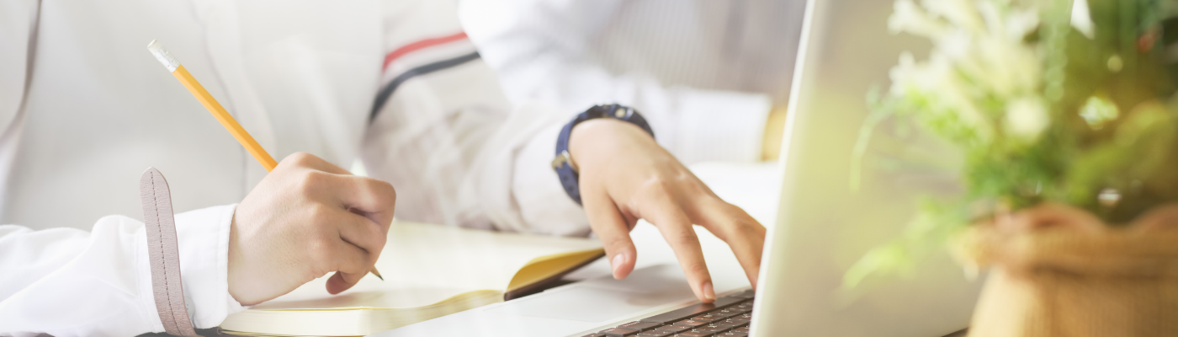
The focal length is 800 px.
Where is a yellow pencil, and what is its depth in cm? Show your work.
Location: (218, 111)
Opposite edges: (152, 40), (383, 278)
Apparent size = sqrt((383 - 152)**2 + (278 - 40)**2) = 332 px
Physical size ~ 16.5 cm
Distance from the camera = focal length * physical size / apparent size = 800 * 16.5 / 332 = 39.8 cm
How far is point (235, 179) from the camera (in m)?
0.50
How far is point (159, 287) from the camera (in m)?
0.36
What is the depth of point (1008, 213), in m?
0.21
